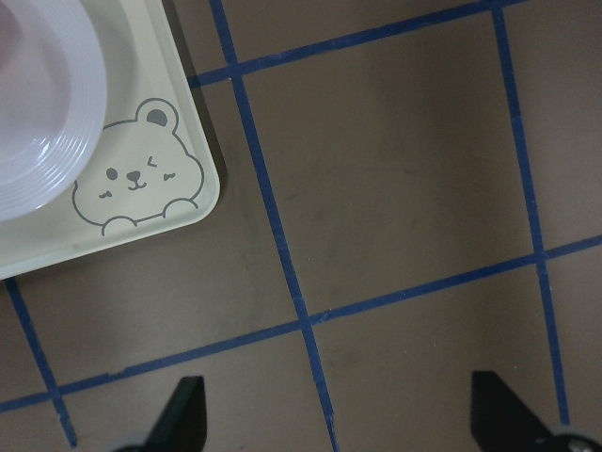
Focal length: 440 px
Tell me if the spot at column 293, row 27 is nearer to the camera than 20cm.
no
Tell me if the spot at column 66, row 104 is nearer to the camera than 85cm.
yes
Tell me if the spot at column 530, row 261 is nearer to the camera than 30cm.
no
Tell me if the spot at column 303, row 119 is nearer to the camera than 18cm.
no
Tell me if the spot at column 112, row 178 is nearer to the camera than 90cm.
yes
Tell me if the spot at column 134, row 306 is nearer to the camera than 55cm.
yes
